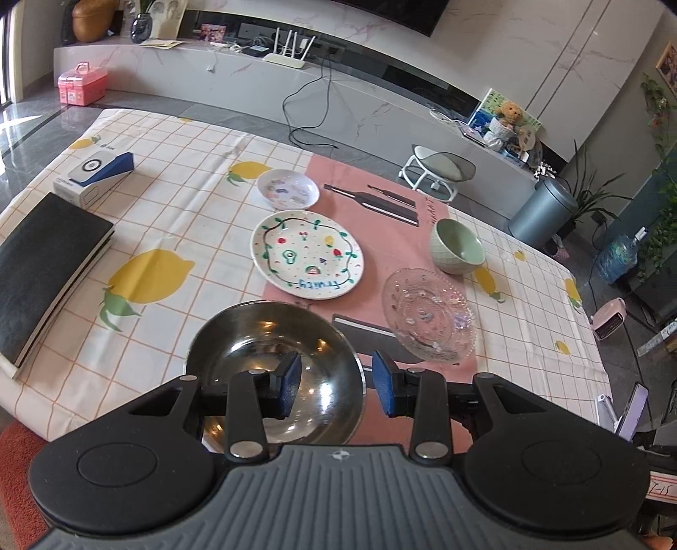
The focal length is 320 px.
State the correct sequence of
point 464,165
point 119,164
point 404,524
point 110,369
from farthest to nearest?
point 464,165
point 119,164
point 110,369
point 404,524

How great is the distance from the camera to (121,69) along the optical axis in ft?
3.613

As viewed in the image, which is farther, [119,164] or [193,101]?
[193,101]

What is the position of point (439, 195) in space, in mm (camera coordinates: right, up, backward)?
(487, 426, -1446)

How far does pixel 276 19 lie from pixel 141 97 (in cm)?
81.6

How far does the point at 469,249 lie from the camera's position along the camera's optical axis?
484 millimetres

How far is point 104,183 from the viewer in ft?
1.083

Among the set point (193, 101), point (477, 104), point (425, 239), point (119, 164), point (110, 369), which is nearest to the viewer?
point (110, 369)

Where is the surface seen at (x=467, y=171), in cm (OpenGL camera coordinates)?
(54.1, 47.0, -120.1)

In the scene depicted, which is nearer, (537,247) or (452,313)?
(452,313)

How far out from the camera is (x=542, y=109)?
130.9 centimetres

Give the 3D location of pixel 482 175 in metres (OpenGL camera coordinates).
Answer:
(0.747, 0.562, -1.474)

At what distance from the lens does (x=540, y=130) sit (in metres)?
1.408

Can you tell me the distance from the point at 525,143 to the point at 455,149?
0.474 m

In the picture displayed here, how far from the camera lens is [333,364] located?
24.2 centimetres

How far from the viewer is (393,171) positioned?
1.459m

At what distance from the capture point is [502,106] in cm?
133.1

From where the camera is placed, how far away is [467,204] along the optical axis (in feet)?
5.039

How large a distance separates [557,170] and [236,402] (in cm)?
218.8

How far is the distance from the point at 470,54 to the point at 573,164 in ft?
3.177

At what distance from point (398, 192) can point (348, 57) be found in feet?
4.035

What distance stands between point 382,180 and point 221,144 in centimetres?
30.4

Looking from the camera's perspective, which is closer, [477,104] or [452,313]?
[452,313]
